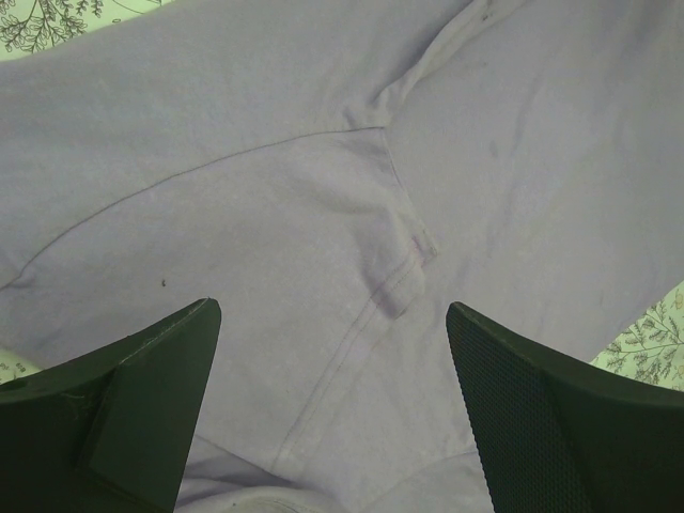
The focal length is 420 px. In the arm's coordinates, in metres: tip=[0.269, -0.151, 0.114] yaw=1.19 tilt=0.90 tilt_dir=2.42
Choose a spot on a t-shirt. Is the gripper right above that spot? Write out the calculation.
T-shirt: at (193, 149)
Going straight down, the gripper lands at: (265, 284)
Error right in the picture ≈ -0.039 m
Error up in the picture ≈ 0.074 m
Picture right, in the arm's axes = (cos(yaw), sin(yaw)) = (cos(1.19), sin(1.19)) = (0.372, 0.928)
Picture up, in the arm's axes = (-sin(yaw), cos(yaw)) = (-0.928, 0.372)
Move = error right · picture right + error up · picture up = -0.039 · (0.372, 0.928) + 0.074 · (-0.928, 0.372) = (-0.083, -0.009) m
Goal = tip + move = (0.269, -0.151) + (-0.083, -0.009) = (0.186, -0.160) m
Length of the move = √((-0.083)² + (-0.009)²) = 0.083 m
Lined up (within 0.02 m)? 0.083 ≥ 0.02, so no
